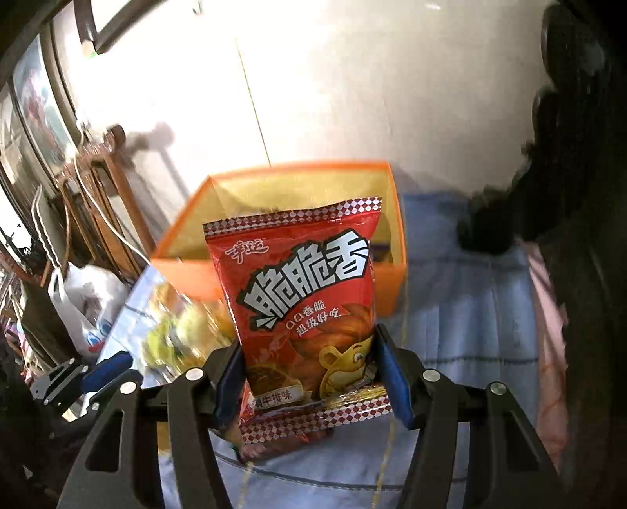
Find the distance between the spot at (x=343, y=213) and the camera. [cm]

10.6 cm

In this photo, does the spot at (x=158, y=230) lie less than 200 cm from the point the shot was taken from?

Yes

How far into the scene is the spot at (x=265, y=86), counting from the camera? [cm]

31.6 cm

